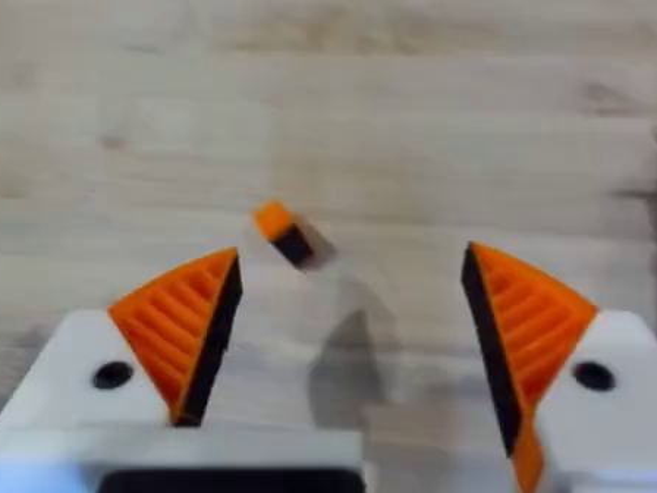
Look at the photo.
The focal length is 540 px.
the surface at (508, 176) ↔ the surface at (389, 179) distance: 8.6cm
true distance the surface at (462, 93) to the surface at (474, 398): 22.4cm
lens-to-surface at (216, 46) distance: 44.4cm
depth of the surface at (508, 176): 38.8cm
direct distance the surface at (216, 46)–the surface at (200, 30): 2.3cm
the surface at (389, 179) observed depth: 39.9cm
